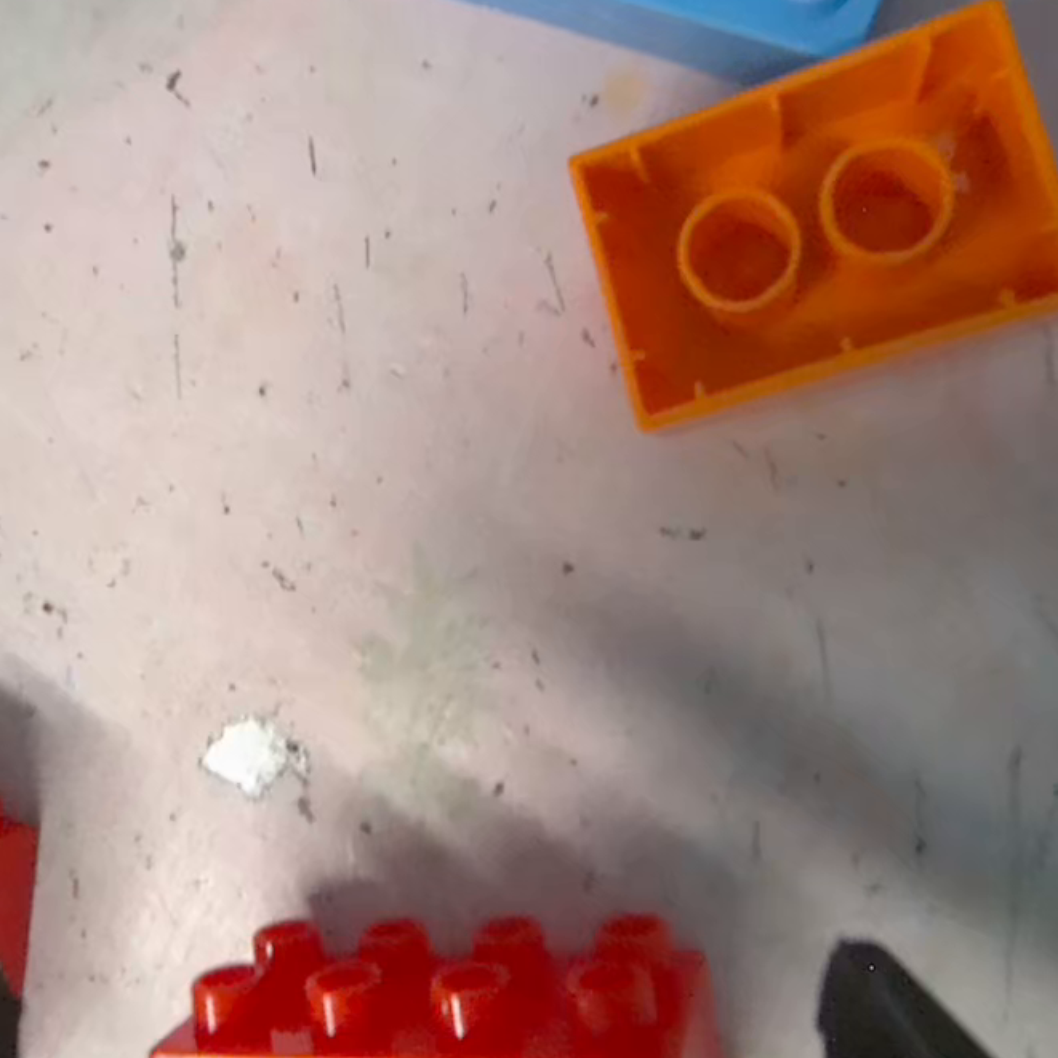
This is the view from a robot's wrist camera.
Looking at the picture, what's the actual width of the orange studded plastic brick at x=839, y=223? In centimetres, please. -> approx. 3.3 cm
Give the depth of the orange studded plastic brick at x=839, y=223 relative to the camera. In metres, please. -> approx. 0.130 m
